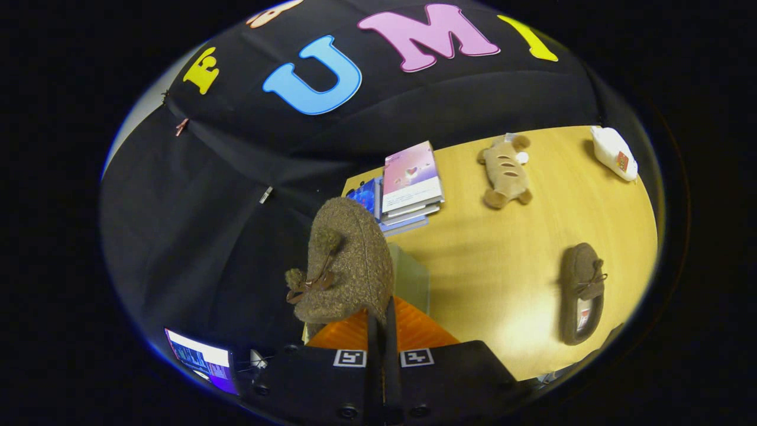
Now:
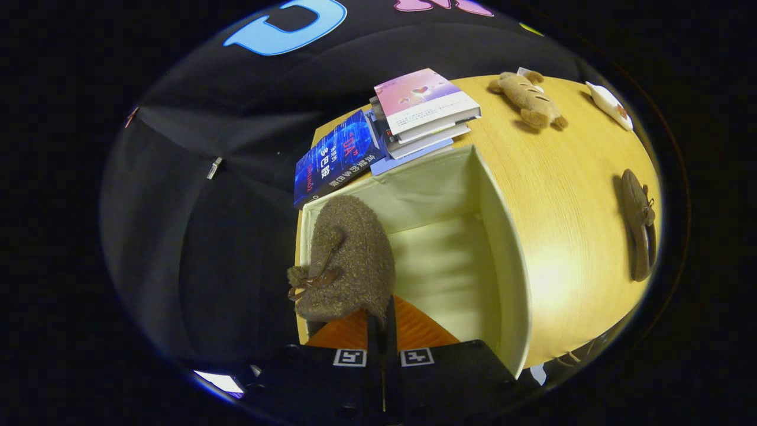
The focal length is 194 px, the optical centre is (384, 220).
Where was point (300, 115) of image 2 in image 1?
[335, 163]
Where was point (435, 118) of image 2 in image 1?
[410, 203]
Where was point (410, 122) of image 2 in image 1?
[394, 203]
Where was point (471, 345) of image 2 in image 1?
on the gripper
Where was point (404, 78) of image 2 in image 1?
[407, 152]
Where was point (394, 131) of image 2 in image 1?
[384, 209]
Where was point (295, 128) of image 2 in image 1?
[332, 174]
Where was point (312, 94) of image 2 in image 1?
[345, 151]
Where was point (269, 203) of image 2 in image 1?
[305, 229]
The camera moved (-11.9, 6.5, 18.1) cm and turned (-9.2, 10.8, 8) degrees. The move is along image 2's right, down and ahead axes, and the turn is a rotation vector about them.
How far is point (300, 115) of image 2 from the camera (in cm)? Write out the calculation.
Same point in image 1: (335, 163)
Lens distortion: too large to triangulate
Depth ≈ 57.9 cm
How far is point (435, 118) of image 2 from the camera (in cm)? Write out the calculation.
Same point in image 1: (410, 203)
Lens distortion: too large to triangulate
Depth ≈ 25.9 cm
